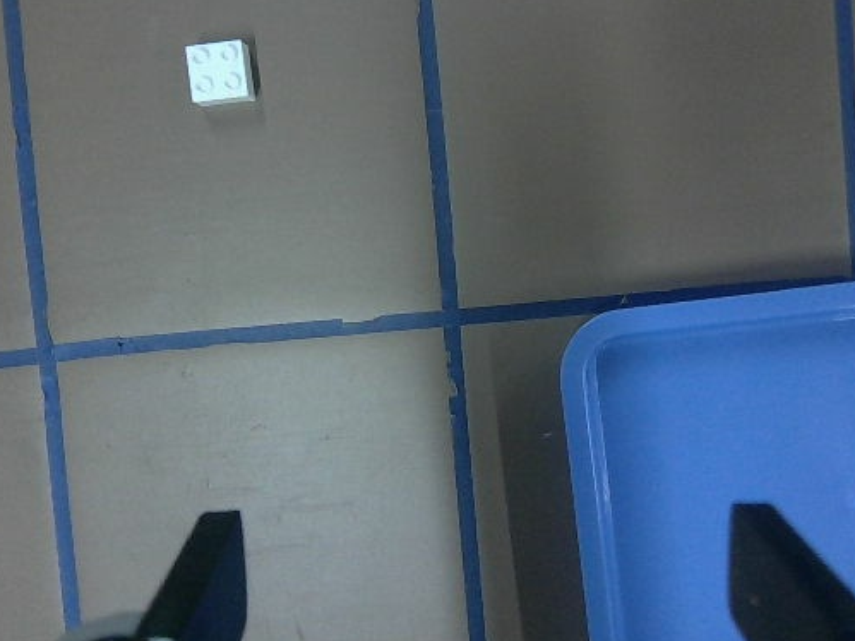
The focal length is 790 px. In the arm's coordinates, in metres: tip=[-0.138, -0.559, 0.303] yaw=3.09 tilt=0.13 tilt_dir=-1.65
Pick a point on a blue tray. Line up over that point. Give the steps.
Blue tray: at (813, 400)
Spot straight below the gripper: (444, 345)
Offset right in the image ≈ 0.215 m
Offset up in the image ≈ -0.037 m
Image right, in the arm's axes = (cos(yaw), sin(yaw)) = (cos(3.09), sin(3.09)) = (-0.999, 0.052)
Image up, in the arm's axes = (-sin(yaw), cos(yaw)) = (-0.052, -0.999)
Move = offset right × image right + offset up × image up = 0.215 × (-0.999, 0.052) + (-0.037) × (-0.052, -0.999) = (-0.213, 0.048) m
Target = tip + move = (-0.138, -0.559) + (-0.213, 0.048) = (-0.351, -0.511) m
Length of the move = √((-0.213)² + 0.048²) = 0.218 m
Lined up to begin with (within 0.02 m)? 0.218 ≥ 0.02, so no
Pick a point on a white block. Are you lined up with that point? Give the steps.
White block: at (218, 65)
Spot straight below the gripper: (444, 345)
Offset right in the image ≈ -0.124 m
Offset up in the image ≈ 0.162 m
Image right, in the arm's axes = (cos(yaw), sin(yaw)) = (cos(3.09), sin(3.09)) = (-0.999, 0.052)
Image up, in the arm's axes = (-sin(yaw), cos(yaw)) = (-0.052, -0.999)
Move = offset right × image right + offset up × image up = -0.124 × (-0.999, 0.052) + 0.162 × (-0.052, -0.999) = (0.115, -0.168) m
Target = tip + move = (-0.138, -0.559) + (0.115, -0.168) = (-0.023, -0.727) m
Length of the move = √(0.115² + (-0.168)²) = 0.204 m
Lined up (within 0.02 m)? 0.204 ≥ 0.02, so no
